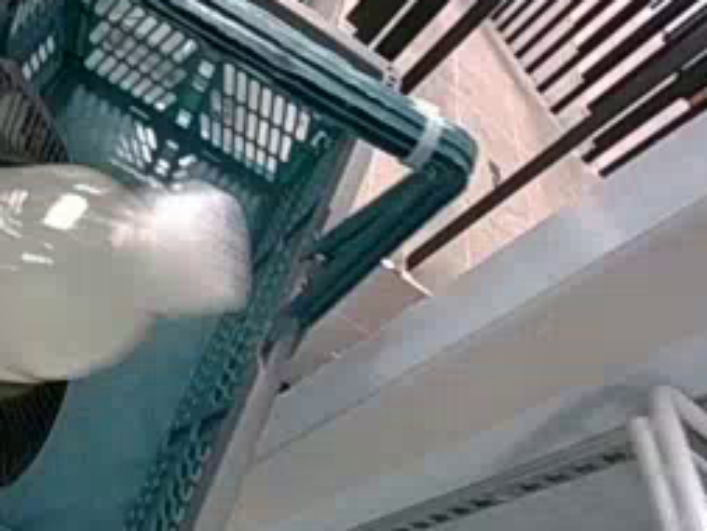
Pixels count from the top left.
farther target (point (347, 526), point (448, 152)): point (347, 526)
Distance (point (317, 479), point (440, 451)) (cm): 7.2
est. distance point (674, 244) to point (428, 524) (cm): 20.7
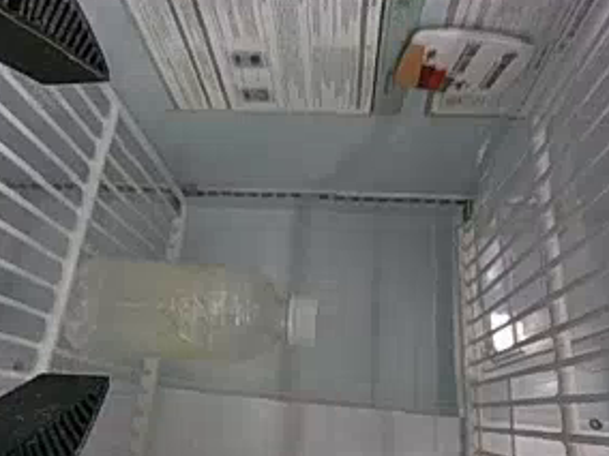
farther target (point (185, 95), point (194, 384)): point (194, 384)
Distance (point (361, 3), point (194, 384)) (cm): 34.3
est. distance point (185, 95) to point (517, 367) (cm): 29.6
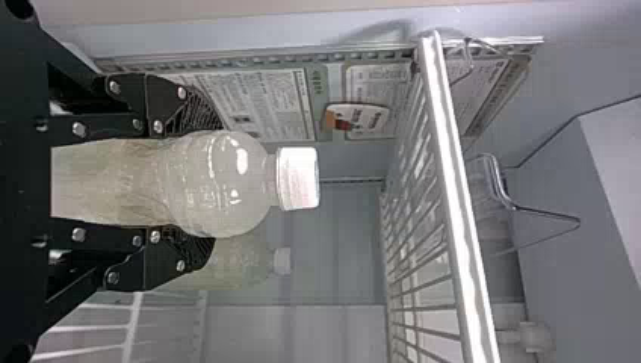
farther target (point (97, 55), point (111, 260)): point (97, 55)
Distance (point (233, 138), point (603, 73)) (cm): 34.4
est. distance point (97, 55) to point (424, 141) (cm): 28.3
